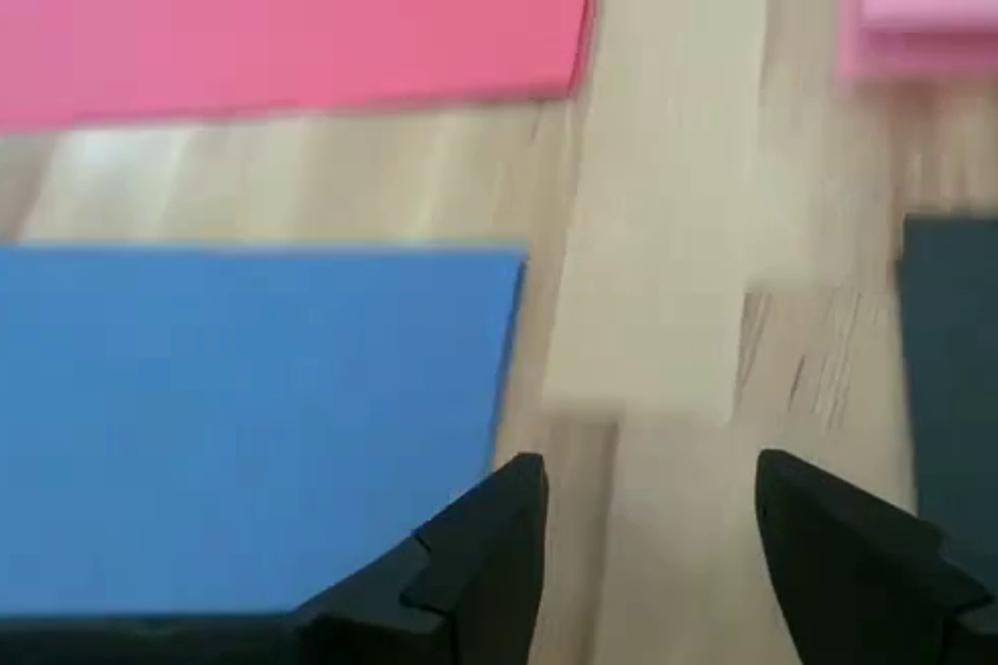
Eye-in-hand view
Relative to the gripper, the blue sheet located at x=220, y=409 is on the left.
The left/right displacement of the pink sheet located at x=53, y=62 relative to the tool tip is 21 cm to the left.
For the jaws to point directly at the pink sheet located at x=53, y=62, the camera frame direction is up.
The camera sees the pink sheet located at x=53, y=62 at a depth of 24 cm.
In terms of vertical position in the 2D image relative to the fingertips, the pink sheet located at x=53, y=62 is further up.
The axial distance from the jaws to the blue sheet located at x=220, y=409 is 6 cm.
